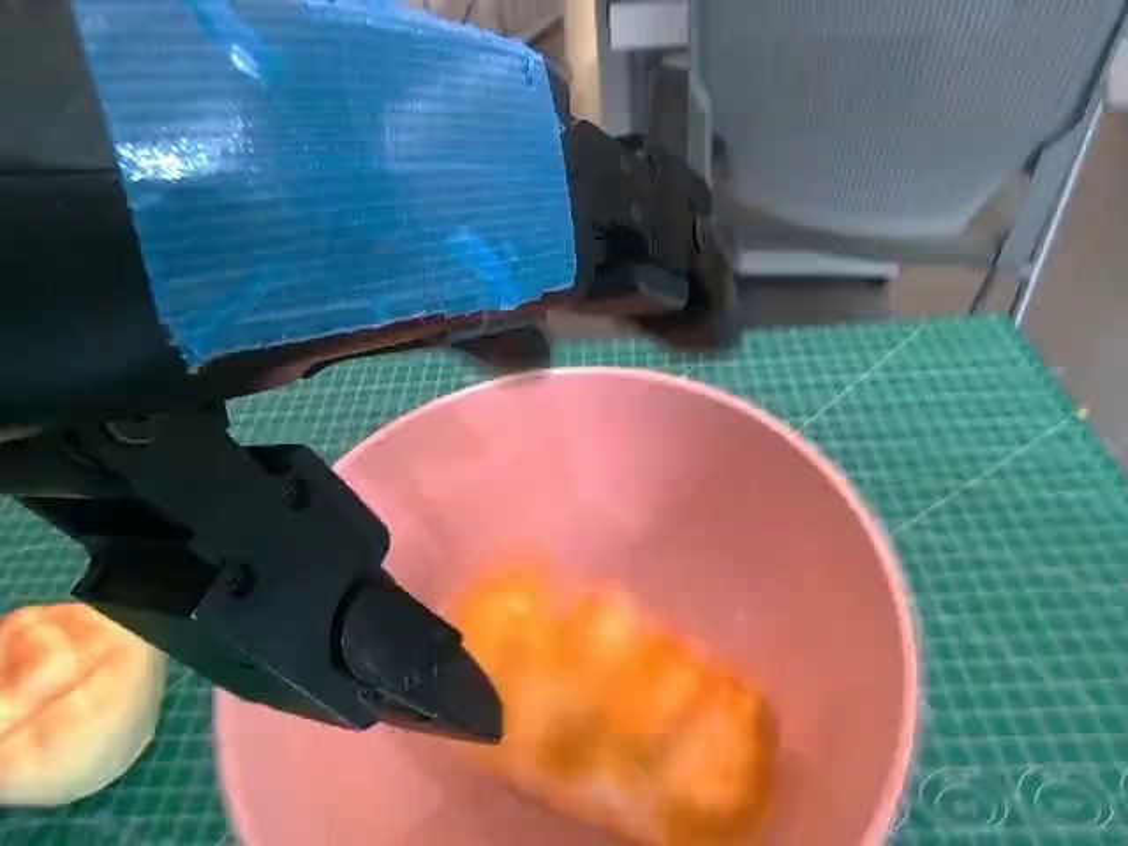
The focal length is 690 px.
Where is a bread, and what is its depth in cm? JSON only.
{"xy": [617, 725], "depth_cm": 21.1}
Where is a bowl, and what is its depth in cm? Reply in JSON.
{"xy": [829, 549], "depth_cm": 22.1}
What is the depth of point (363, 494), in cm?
25.6
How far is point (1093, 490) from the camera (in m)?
0.317
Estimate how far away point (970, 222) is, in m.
0.891
